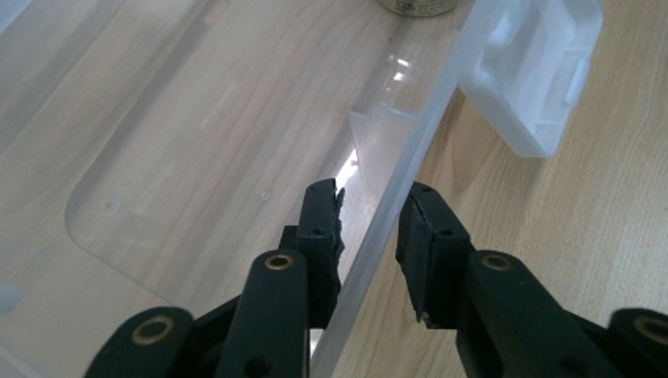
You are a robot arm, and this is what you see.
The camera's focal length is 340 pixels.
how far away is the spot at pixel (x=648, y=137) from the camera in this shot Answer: 17.2 cm.
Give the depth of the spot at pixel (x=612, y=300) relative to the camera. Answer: 15.2 cm.
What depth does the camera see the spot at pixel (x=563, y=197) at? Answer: 16.8 cm.
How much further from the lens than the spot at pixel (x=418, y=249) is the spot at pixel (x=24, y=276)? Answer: 10.5 cm.
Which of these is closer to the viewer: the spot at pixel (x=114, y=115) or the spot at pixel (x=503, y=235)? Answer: The spot at pixel (x=503, y=235).
